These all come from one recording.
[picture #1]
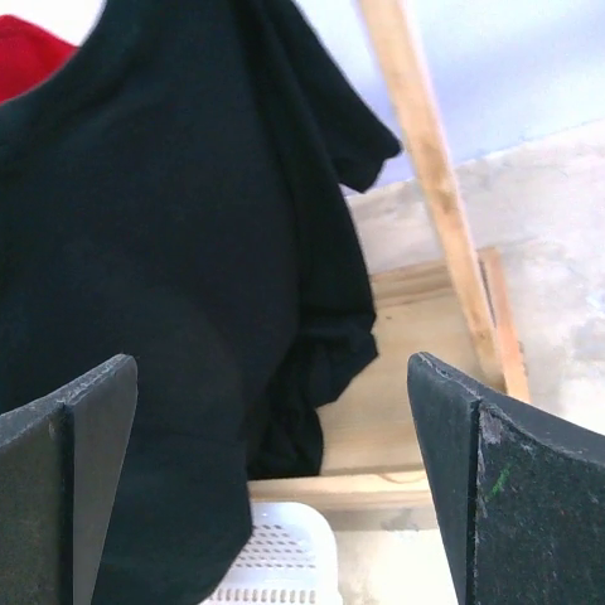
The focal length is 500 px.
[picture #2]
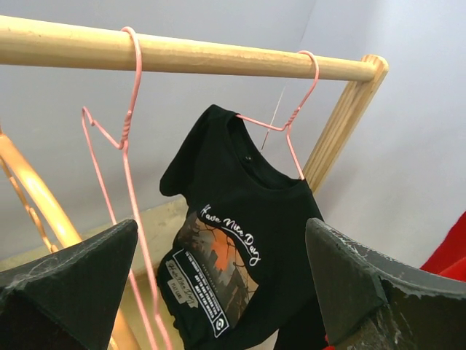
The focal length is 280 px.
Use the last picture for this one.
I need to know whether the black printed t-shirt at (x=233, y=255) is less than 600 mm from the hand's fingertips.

Yes

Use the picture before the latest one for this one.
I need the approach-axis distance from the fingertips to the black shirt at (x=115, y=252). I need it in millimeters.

Around 124 mm to go.

